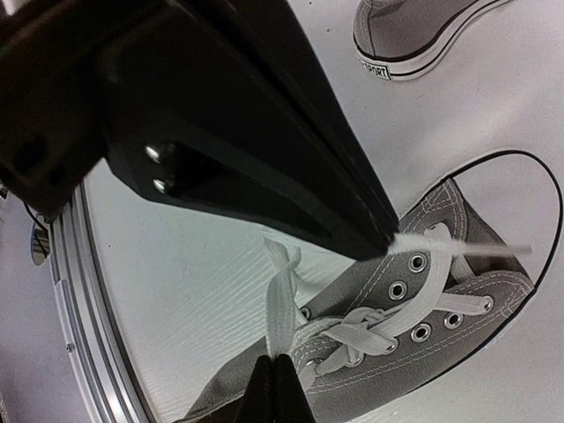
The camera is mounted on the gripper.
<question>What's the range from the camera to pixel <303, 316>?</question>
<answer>14.8 centimetres.</answer>
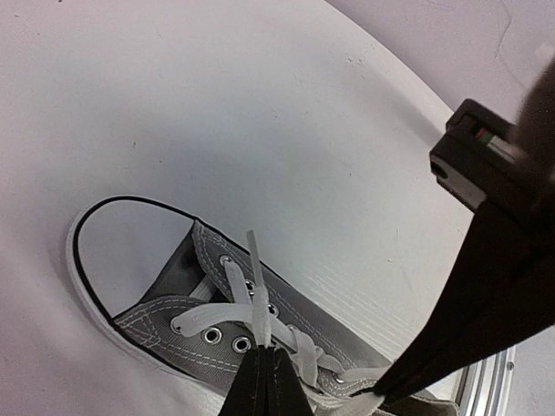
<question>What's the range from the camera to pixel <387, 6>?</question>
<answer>47.4 centimetres.</answer>
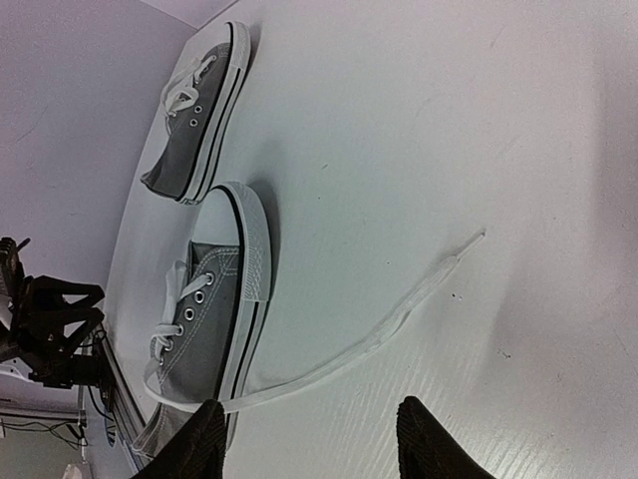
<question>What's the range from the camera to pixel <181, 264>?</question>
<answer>26.8 centimetres.</answer>
